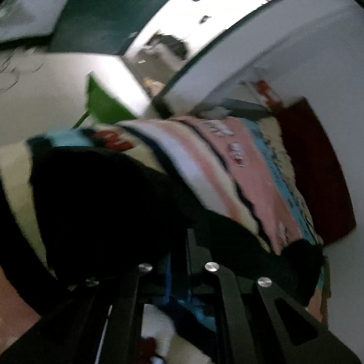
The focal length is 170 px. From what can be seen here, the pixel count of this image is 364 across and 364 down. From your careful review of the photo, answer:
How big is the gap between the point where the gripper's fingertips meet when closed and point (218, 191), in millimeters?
210

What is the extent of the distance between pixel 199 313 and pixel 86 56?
1.731 meters

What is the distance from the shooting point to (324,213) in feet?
4.089

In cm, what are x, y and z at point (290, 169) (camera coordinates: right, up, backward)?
(89.3, 10.8, -121.3)

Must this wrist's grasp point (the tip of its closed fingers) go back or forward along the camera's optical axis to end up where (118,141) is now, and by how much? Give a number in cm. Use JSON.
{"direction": "forward", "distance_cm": 10.3}

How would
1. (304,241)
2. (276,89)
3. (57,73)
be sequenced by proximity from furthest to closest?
(276,89) > (57,73) > (304,241)

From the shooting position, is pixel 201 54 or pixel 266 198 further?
pixel 201 54

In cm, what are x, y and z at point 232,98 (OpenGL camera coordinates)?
(38.2, 63.1, -114.9)

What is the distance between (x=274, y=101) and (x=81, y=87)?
145.6 centimetres

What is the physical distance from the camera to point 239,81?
1.035 m

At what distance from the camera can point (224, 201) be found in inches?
12.84

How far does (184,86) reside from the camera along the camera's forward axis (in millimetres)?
1077

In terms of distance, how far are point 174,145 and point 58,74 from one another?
1.137 metres

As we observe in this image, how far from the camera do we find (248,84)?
41.16 inches

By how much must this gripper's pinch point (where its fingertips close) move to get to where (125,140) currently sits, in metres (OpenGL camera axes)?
(-0.081, 0.102, -0.114)

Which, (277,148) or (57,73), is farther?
(277,148)

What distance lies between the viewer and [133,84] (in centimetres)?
122.7

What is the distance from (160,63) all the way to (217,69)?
1295 millimetres

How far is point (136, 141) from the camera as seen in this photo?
0.256 meters

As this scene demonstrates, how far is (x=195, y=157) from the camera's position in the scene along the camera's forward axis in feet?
1.075

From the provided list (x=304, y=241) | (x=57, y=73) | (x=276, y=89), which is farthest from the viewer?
(x=276, y=89)

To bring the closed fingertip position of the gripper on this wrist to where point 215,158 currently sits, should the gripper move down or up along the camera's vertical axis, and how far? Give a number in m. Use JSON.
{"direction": "up", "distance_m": 0.094}

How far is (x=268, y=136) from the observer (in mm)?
1120

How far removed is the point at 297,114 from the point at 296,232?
1.060m

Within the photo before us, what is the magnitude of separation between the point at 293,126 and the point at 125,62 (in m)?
1.681

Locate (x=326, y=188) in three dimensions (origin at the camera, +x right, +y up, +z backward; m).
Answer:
(1.369, -0.046, -1.195)

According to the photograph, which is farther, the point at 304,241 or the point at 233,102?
the point at 233,102
